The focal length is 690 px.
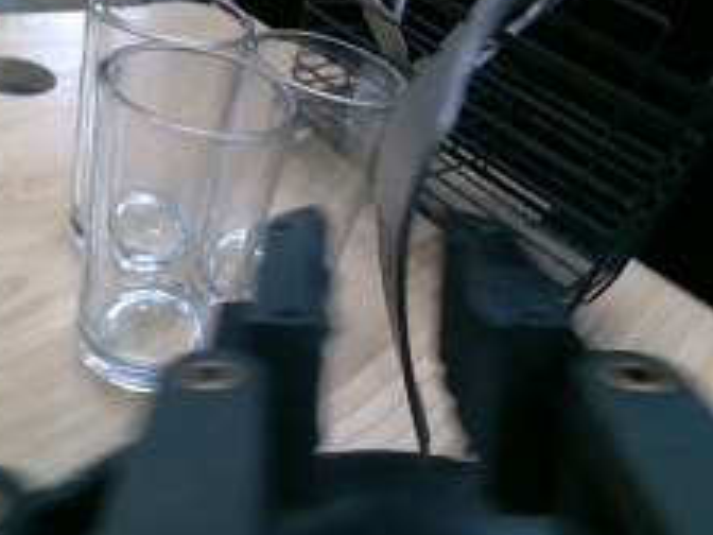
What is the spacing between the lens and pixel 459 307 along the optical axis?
0.306ft

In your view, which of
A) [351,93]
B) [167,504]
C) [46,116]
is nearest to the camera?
[167,504]

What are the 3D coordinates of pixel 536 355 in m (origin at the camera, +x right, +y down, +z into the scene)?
(0.021, 0.010, 0.081)

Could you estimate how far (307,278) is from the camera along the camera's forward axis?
9.2 centimetres

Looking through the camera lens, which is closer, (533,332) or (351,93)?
(533,332)

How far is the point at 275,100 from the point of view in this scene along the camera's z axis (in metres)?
0.23

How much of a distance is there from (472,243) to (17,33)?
43.6 cm

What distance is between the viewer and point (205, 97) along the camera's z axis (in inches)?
9.34

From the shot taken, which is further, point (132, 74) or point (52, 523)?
point (132, 74)

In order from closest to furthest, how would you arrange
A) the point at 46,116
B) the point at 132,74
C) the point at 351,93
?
the point at 132,74 → the point at 351,93 → the point at 46,116

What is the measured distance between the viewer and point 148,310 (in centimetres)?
22.6

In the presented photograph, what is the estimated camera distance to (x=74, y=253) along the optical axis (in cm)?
29.2

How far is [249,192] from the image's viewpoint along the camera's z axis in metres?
0.20

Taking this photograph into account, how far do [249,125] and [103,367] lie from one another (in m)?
0.10

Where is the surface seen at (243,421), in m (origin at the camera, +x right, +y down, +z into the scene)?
(-0.011, 0.015, 0.066)

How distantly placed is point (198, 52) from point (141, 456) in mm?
192

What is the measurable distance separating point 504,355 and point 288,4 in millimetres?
1526

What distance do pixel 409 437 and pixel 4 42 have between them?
1.153 ft

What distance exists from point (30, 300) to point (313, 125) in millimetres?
131

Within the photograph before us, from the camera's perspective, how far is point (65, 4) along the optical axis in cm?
196.0

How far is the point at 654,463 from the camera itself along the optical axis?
63 mm

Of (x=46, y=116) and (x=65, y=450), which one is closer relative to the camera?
(x=65, y=450)

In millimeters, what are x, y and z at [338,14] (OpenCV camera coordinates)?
(-10, -142, 378)
